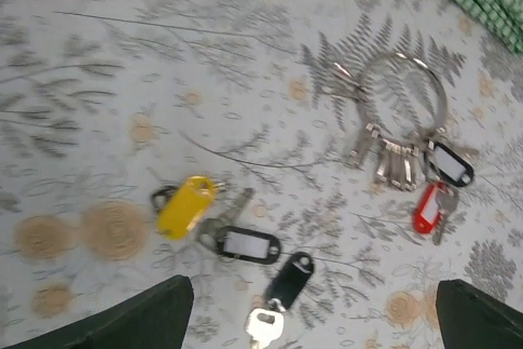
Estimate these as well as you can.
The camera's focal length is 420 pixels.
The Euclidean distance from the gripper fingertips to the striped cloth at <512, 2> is 34.4 cm.
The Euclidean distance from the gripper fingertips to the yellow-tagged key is 16.1 cm.
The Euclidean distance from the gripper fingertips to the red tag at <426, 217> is 22.5 cm.
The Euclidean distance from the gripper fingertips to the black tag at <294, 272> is 16.1 cm.
